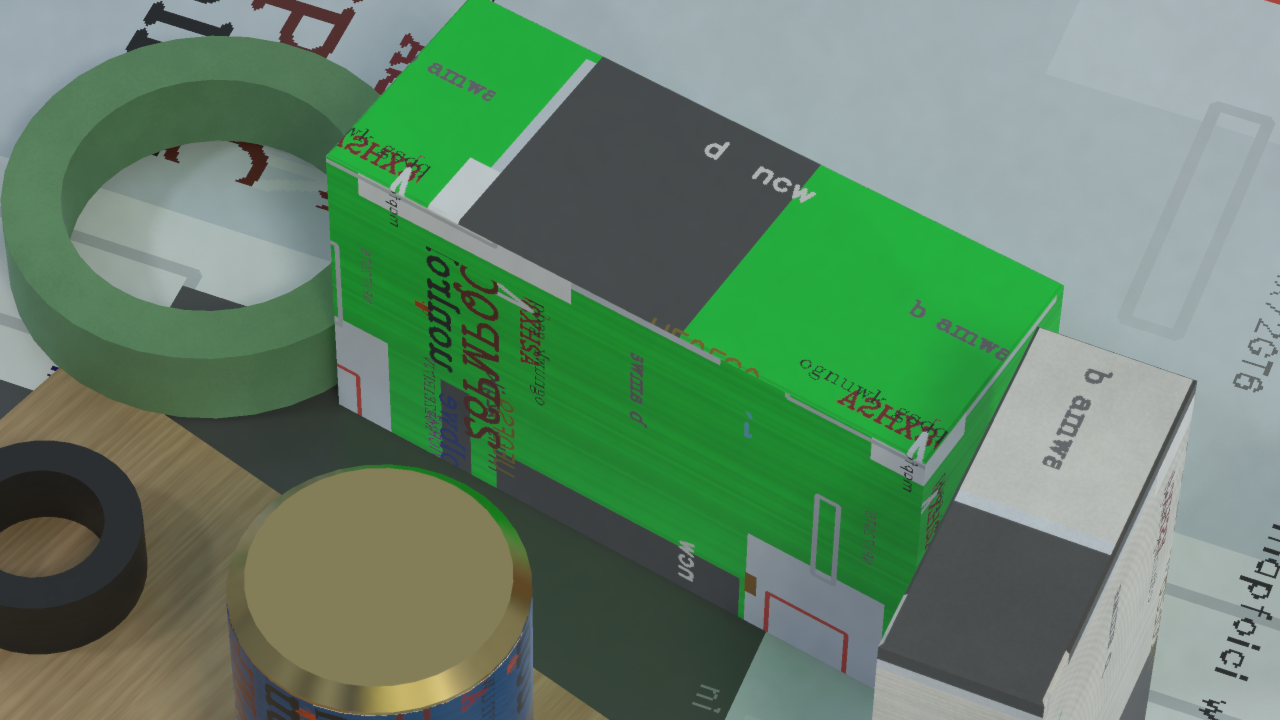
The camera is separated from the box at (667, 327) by 121 cm.
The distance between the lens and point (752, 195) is 123 cm.
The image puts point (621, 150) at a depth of 124 cm.
